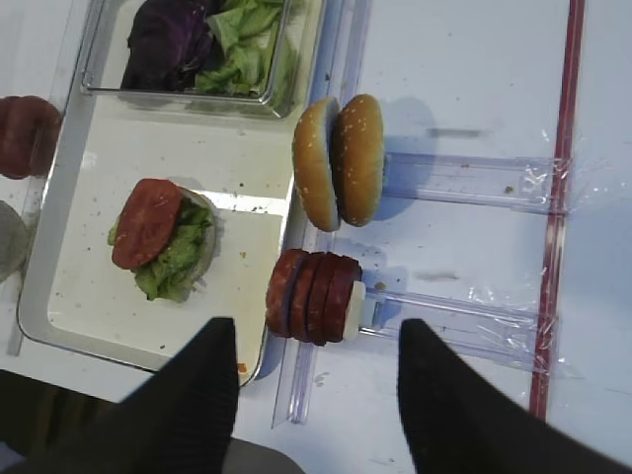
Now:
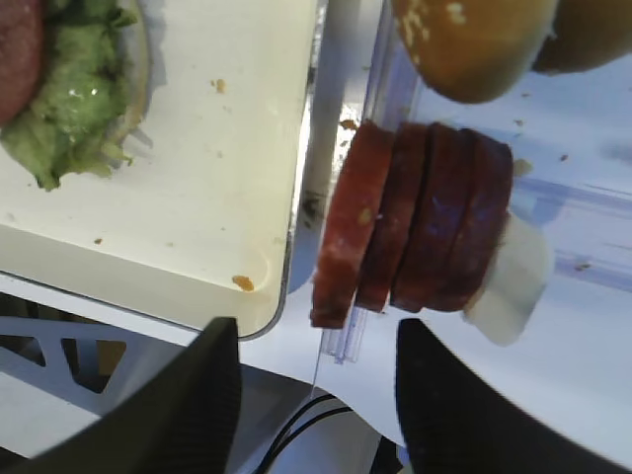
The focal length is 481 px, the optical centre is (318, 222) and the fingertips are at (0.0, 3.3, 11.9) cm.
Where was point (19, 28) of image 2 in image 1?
[165, 223]
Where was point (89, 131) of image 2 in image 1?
[181, 267]
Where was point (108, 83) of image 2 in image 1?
[195, 246]
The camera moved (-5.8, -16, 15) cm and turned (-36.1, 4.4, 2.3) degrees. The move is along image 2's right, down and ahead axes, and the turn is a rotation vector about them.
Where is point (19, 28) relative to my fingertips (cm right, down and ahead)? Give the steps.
Match in image 1: (165, 223)
Lens distortion: small
Without the rotation = (165, 223) rotated by (36.1, -4.4, -2.3) degrees = (73, -124)
Parallax in y = -124 - 28 = -152 px
Pixels from centre = -124 - 222 = -346 px
Depth = (focal length * move down - pixels from centre * move ahead) / parallax = (481 * (-16) - (-346) * 15) / (-152) = (-7696 - (-5190)) / (-152) = -2506 / (-152) = 16.5 cm
Right of the camera = (x - centre x) * depth / focal length = (19 - 318) * 16.5 / 481 = -10.3 cm
Down from the camera = (y - centre y) * depth / focal length = (28 - 222) * 16.5 / 481 = -6.7 cm
Offset = (right, down, depth) - fingertips = (-10.3, -6.7, 16.5) - (0.0, 3.3, 11.9) = (-10.3, -10.0, 4.6) cm
Between the fingers? no
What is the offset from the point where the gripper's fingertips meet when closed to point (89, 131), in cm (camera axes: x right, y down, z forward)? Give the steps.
Match in image 1: (181, 267)
Lens distortion: small
Without the rotation = (181, 267) rotated by (36.1, -4.4, -2.3) degrees = (109, -60)
Parallax in y = -60 - 131 = -191 px
Pixels from centre = -60 - 222 = -282 px
Depth = (focal length * move down - pixels from centre * move ahead) / parallax = (481 * (-16) - (-282) * 15) / (-191) = (-7696 - (-4230)) / (-191) = -3466 / (-191) = 18.1 cm
Right of the camera = (x - centre x) * depth / focal length = (89 - 318) * 18.1 / 481 = -8.6 cm
Down from the camera = (y - centre y) * depth / focal length = (131 - 222) * 18.1 / 481 = -3.4 cm
Offset = (right, down, depth) - fingertips = (-8.6, -3.4, 18.1) - (0.0, 3.3, 11.9) = (-8.6, -6.7, 6.2) cm
Between the fingers? no
